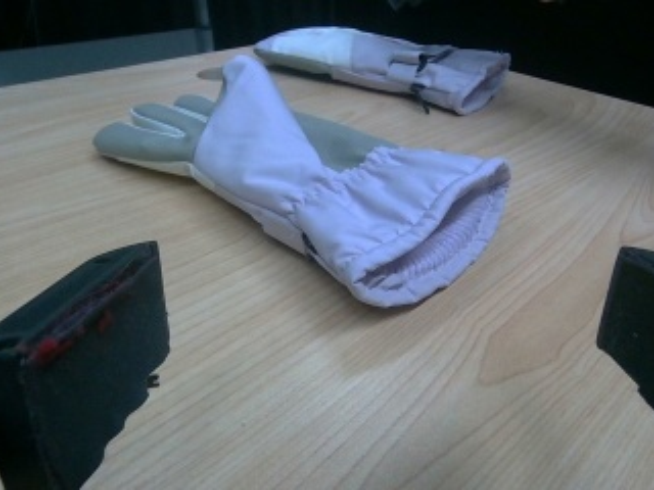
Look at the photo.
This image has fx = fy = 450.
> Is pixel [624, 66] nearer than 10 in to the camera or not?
no
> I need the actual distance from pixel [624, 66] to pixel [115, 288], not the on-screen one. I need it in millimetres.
563 mm
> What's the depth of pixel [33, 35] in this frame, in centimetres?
141.3 cm
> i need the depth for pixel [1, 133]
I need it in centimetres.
32.7 cm
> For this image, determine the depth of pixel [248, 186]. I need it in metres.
0.208 m
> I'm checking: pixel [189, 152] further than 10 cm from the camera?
yes
